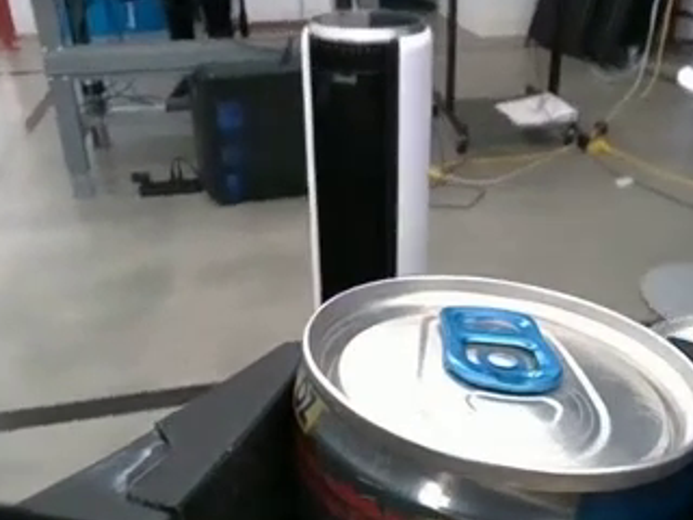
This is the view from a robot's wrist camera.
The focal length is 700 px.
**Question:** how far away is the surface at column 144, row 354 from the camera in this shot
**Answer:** 1.94 m

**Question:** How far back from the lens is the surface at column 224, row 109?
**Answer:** 2.67 m

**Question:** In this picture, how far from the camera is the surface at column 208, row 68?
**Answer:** 2.67 m

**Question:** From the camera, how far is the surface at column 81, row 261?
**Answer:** 2.44 m

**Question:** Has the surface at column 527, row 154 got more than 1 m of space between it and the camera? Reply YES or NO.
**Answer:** YES

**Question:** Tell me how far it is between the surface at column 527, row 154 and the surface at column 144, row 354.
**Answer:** 1.90 m

